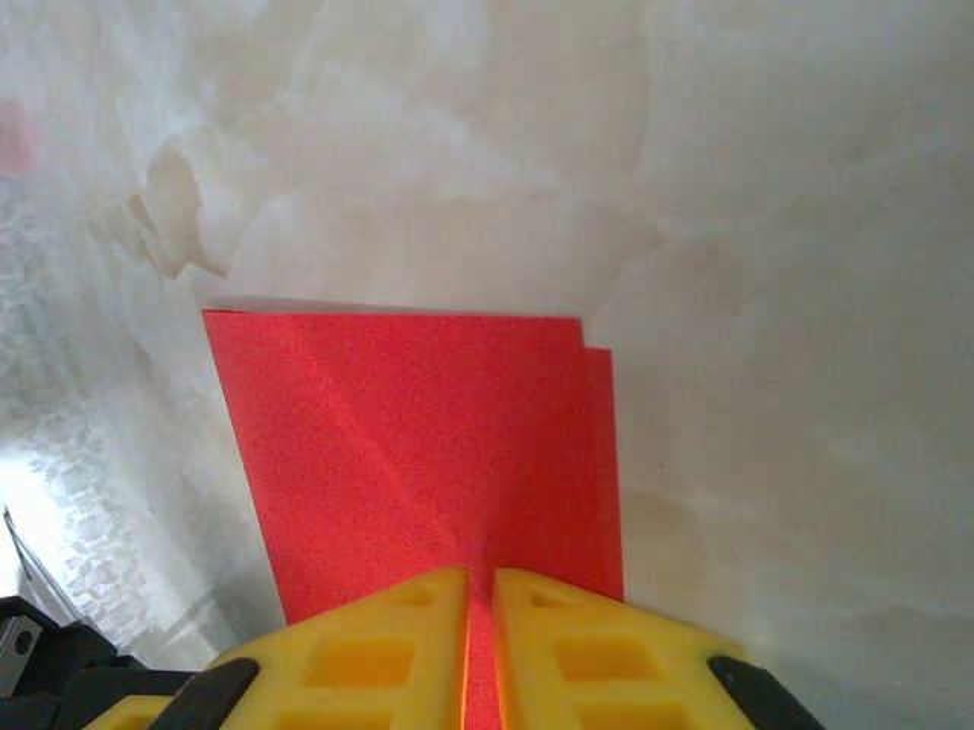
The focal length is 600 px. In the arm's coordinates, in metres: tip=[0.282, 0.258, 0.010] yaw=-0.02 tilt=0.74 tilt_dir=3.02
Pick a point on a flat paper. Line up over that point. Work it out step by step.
Flat paper: pixel (411, 441)
Spot straight below the gripper: (498, 591)
Gap right in the image: about -0.017 m
Gap up in the image: about 0.021 m
Image right, in the arm's axes = (cos(yaw), sin(yaw)) = (cos(-0.02), sin(-0.02)) = (1.000, -0.020)
Image up, in the arm's axes = (-sin(yaw), cos(yaw)) = (0.020, 1.000)
Move = gap right * image right + gap up * image up = -0.017 * (1.000, -0.020) + 0.021 * (0.020, 1.000) = (-0.017, 0.021) m
Target = tip + move = (0.282, 0.258) + (-0.017, 0.021) = (0.265, 0.279) m
Length of the move = sqrt((-0.017)^2 + 0.021^2) = 0.027 m
Already lined up (within 0.02 m)? 0.027 >= 0.02, so no
